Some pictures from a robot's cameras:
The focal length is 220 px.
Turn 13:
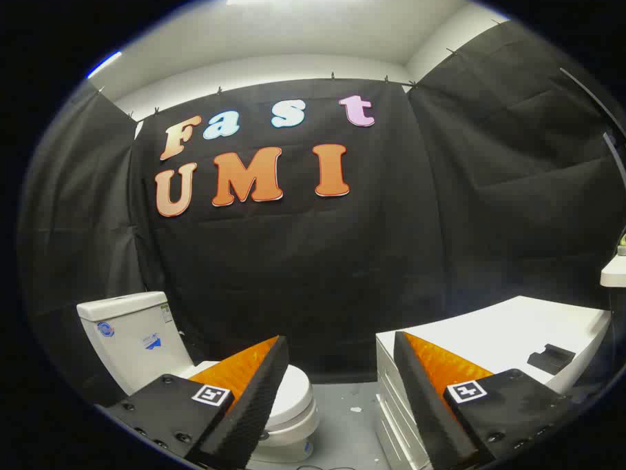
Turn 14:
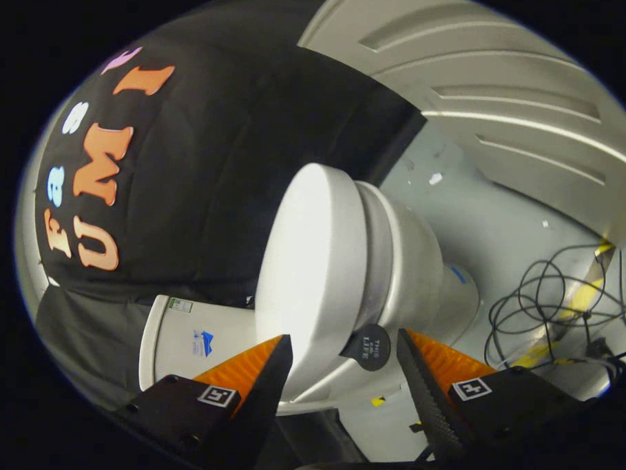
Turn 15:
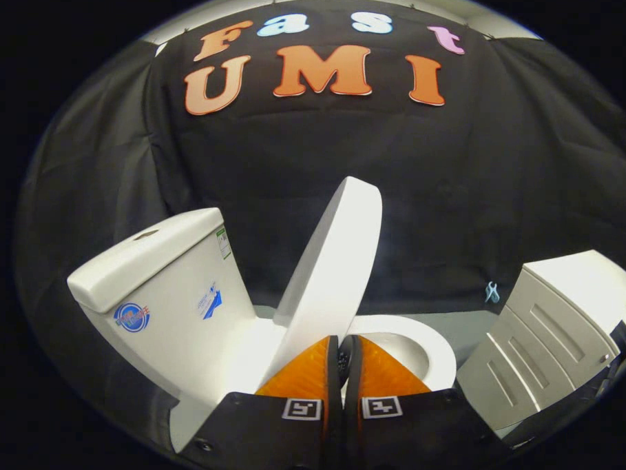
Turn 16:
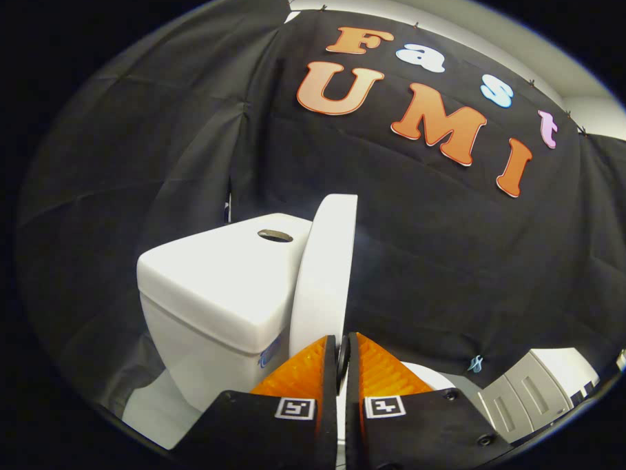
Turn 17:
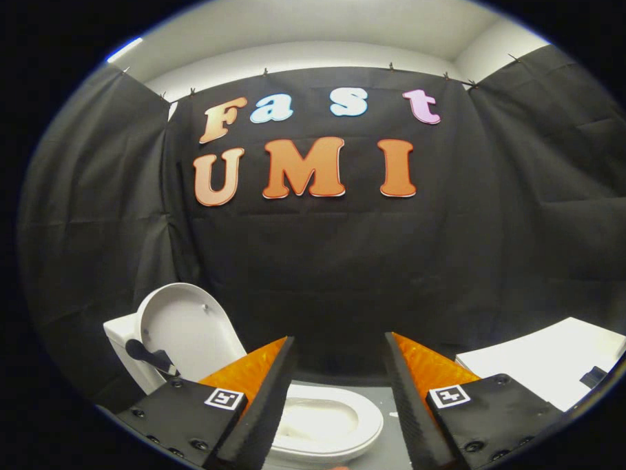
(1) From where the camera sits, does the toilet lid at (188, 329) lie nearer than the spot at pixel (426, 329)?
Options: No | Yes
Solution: Yes
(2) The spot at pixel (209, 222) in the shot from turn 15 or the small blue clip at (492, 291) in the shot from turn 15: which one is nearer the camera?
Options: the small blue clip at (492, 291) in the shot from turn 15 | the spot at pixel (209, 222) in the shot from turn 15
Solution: the spot at pixel (209, 222) in the shot from turn 15
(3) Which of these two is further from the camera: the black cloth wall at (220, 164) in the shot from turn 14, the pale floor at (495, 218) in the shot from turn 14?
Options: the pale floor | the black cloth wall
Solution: the black cloth wall
